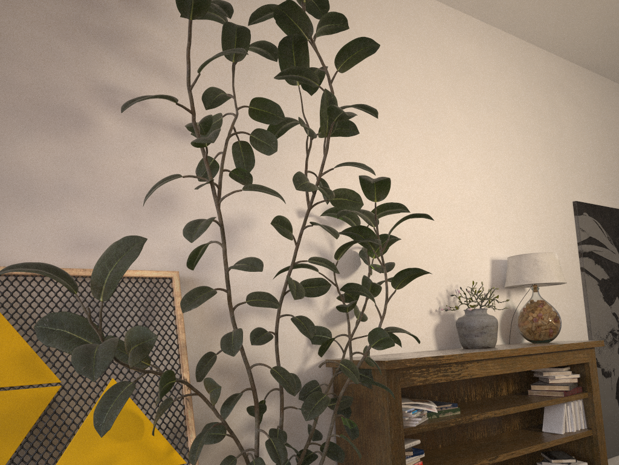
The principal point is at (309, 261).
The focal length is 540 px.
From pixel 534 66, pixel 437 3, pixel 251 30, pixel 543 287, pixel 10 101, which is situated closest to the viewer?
pixel 10 101

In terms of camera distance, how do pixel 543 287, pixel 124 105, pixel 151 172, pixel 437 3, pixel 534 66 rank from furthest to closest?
pixel 534 66 > pixel 543 287 > pixel 437 3 > pixel 151 172 > pixel 124 105

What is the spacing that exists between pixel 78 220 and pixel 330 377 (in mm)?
1430

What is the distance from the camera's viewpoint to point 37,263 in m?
1.55

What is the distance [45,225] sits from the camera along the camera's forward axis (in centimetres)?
209

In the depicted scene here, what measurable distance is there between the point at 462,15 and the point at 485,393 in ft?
8.70

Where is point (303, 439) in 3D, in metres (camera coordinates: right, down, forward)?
(-0.03, 0.87, 2.63)

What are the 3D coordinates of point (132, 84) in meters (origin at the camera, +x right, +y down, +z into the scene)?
(-0.79, -0.79, 2.38)

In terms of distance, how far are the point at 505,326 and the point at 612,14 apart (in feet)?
8.13

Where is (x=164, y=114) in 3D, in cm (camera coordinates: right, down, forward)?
(-66, -67, 244)

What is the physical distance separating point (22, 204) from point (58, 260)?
25cm

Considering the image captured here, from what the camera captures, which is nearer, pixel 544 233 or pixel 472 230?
pixel 472 230

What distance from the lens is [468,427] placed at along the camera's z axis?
10.7 feet

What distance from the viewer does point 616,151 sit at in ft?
16.3

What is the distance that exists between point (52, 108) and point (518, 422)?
10.7 ft

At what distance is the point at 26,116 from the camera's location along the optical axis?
6.92ft

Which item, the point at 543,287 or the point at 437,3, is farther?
the point at 543,287

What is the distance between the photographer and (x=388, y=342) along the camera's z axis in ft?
7.14

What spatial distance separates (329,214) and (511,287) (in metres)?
1.63

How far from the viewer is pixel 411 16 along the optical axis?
139 inches

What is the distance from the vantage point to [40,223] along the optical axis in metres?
2.09

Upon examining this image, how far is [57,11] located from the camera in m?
2.23

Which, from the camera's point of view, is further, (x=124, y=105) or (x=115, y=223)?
(x=115, y=223)
